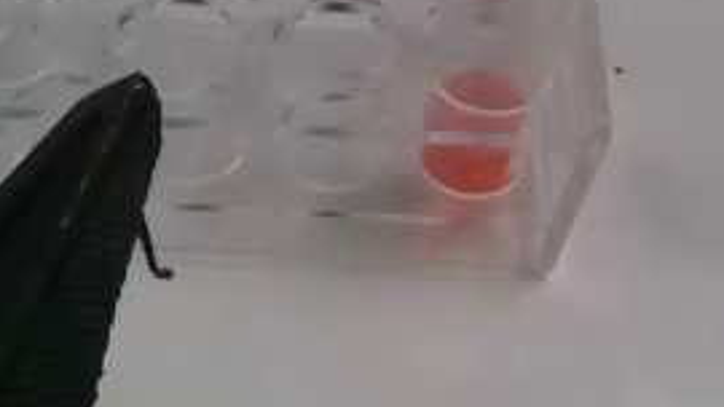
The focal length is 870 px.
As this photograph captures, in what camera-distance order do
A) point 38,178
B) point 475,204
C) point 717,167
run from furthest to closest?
point 717,167
point 475,204
point 38,178

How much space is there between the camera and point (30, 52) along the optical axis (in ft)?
0.680

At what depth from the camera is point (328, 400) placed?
0.749ft

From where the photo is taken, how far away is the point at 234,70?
0.683 ft

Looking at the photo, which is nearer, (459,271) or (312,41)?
(312,41)

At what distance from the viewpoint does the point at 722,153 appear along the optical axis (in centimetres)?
26.8

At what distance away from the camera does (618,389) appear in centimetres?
23.1

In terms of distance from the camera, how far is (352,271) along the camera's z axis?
0.805 ft

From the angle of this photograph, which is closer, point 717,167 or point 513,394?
point 513,394

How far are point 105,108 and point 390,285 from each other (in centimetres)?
14.5

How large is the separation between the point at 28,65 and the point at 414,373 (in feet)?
0.405

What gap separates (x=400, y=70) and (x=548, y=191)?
53 mm

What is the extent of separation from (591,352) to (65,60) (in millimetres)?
155

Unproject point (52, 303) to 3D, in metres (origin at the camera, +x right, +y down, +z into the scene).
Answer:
(-0.030, 0.010, 0.087)

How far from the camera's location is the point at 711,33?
11.50 inches

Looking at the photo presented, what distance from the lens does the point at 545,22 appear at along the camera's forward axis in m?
0.191

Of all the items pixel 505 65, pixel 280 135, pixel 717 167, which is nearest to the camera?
pixel 505 65

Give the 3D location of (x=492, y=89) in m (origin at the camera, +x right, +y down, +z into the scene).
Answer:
(0.031, -0.027, 0.205)

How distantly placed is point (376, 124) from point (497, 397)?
7.8cm

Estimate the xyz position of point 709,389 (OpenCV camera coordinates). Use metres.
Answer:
(0.093, 0.050, 0.231)

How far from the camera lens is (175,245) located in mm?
248

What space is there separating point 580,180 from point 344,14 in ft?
0.237

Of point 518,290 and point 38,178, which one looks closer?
point 38,178
